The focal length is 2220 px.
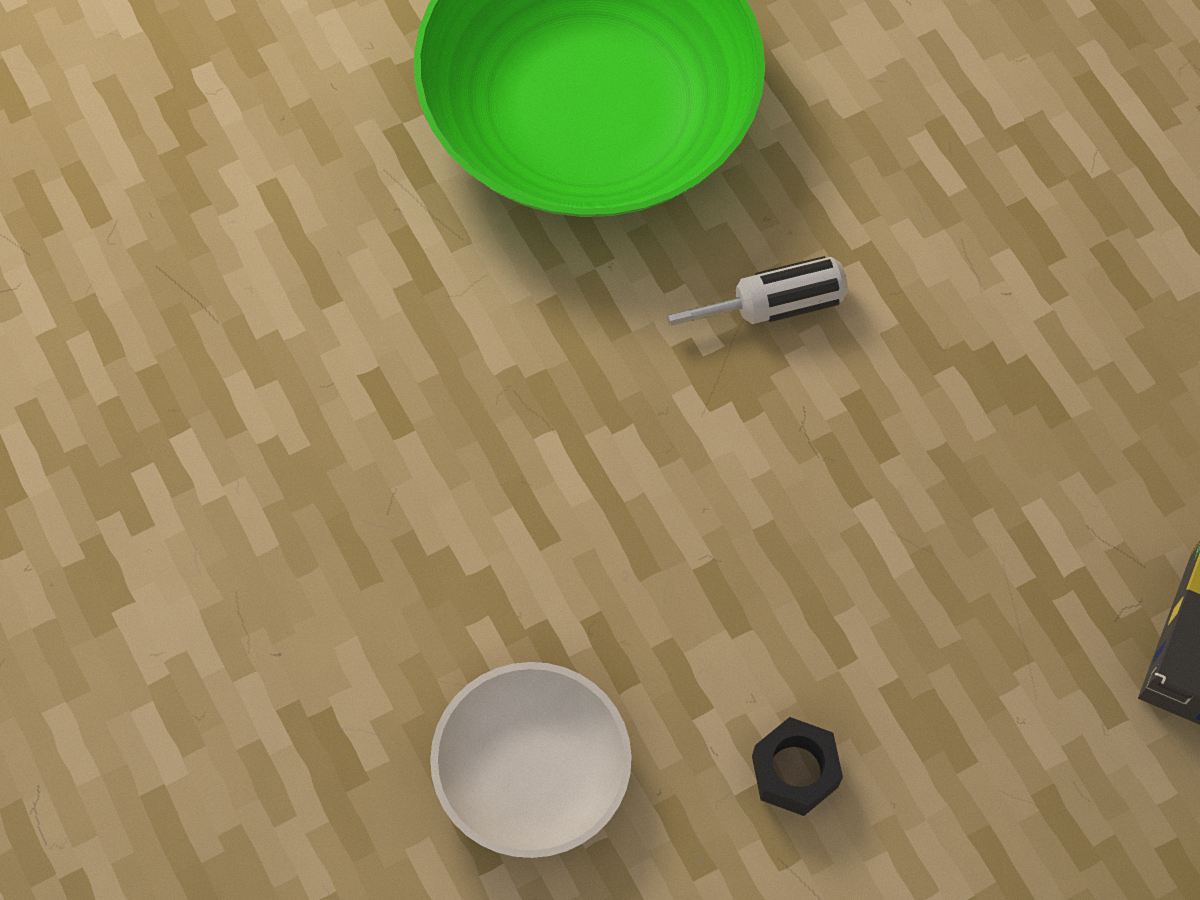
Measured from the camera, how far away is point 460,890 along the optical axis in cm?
88.0

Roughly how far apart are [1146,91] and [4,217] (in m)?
0.525

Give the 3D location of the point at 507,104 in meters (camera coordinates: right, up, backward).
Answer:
(-0.042, 0.158, -1.018)

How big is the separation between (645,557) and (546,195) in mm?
172

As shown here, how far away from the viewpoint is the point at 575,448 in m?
0.955

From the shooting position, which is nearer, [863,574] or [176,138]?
[863,574]

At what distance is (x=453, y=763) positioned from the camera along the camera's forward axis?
35.05 inches

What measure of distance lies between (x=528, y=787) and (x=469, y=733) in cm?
3.2

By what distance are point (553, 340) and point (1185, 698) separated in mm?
307

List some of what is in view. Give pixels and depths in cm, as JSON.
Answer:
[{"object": "nut", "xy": [809, 742], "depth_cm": 89.4}]

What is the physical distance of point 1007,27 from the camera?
1043 mm

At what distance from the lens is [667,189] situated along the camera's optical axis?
0.981 meters

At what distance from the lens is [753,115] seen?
0.978 meters

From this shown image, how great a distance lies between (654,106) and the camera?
1019 mm

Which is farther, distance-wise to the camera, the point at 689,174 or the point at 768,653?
the point at 689,174

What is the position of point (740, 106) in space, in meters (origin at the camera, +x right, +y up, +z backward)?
(0.063, 0.153, -0.993)

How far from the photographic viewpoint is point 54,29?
3.396 feet
